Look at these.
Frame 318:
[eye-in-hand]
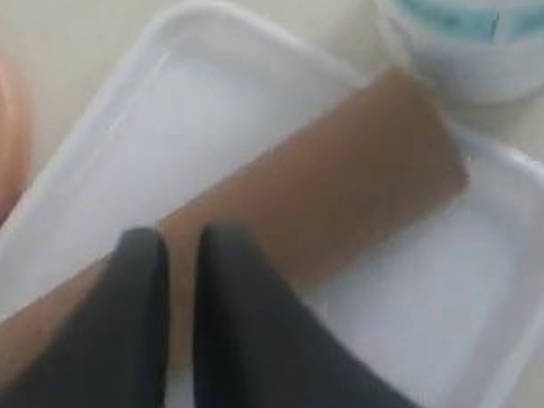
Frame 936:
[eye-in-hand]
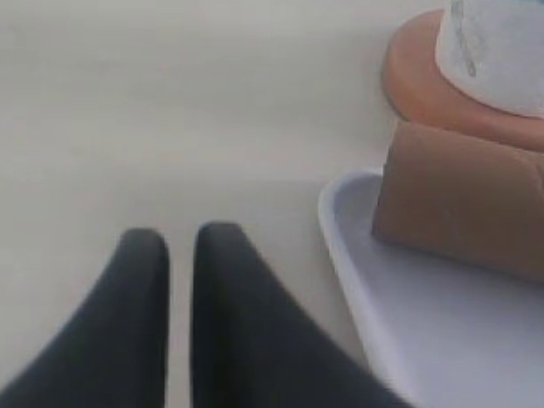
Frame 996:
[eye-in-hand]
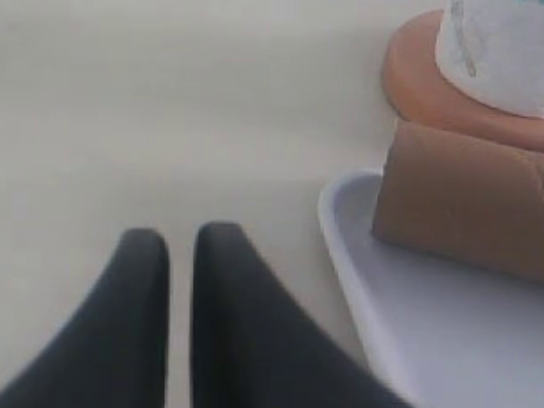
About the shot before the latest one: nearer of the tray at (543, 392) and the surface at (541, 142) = the tray at (543, 392)
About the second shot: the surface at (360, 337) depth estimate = 14 in
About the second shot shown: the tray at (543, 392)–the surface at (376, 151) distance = 6 in
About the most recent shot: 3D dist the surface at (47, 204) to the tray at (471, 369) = 7 in
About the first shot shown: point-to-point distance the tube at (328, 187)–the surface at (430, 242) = 2 in
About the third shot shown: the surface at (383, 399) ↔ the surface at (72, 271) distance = 11 in
